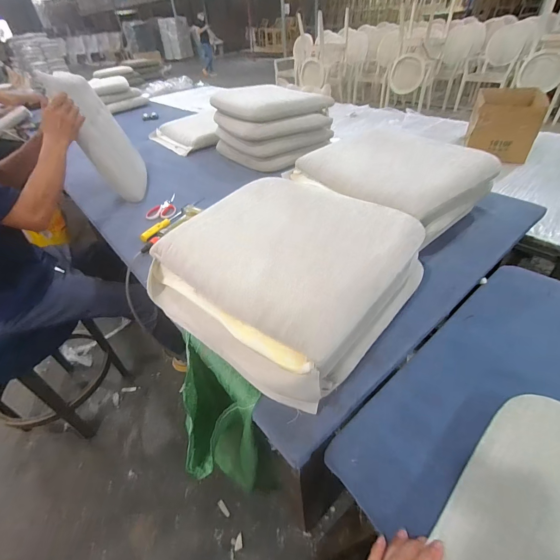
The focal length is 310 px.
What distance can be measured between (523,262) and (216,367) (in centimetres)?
207.4

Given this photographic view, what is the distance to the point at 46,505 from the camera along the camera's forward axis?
3.584ft

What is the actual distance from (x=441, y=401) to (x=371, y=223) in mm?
354

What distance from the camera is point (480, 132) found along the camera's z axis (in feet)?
4.76

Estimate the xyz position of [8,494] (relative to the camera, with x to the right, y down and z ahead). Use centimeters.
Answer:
(-99.7, 78.6, 112.6)

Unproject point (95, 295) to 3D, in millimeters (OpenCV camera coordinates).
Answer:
(-620, 50, 1030)

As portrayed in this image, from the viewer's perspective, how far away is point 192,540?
99.1 cm

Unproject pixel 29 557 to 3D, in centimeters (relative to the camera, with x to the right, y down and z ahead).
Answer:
(-79.8, 88.3, 97.8)

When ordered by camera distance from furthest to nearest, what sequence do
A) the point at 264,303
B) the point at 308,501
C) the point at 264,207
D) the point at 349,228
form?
the point at 308,501
the point at 264,207
the point at 349,228
the point at 264,303

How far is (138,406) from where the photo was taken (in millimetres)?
1346

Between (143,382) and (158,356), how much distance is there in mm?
139

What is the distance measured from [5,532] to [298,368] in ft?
4.45

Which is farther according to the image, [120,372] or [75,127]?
[120,372]

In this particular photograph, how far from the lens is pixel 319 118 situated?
47.96 inches

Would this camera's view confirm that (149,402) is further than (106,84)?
No

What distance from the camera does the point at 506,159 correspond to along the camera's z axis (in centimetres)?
146.6

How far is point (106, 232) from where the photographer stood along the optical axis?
101.3 cm

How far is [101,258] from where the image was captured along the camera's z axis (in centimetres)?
125.0

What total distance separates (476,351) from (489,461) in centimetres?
27.3

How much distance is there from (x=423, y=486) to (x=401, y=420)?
0.11 m

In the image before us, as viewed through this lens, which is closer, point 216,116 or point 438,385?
point 438,385

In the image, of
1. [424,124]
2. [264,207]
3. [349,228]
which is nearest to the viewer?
[349,228]

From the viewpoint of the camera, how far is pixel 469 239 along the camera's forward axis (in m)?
0.83
